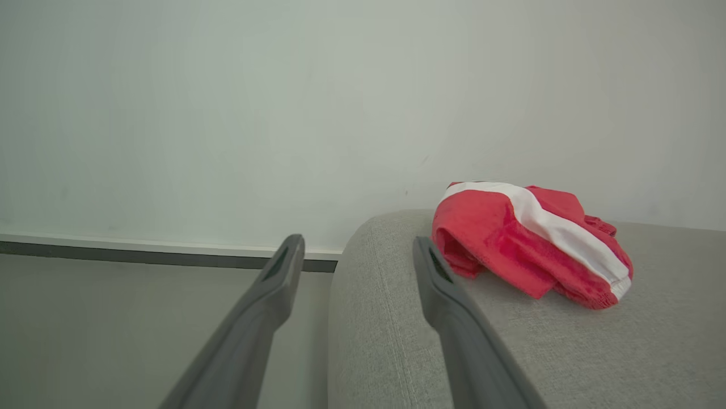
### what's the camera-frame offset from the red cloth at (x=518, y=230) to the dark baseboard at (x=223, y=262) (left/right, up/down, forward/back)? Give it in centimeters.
50.2 cm to the left, then 8.8 cm down, then 45.5 cm forward.

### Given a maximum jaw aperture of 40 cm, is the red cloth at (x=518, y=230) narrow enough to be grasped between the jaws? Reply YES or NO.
YES.

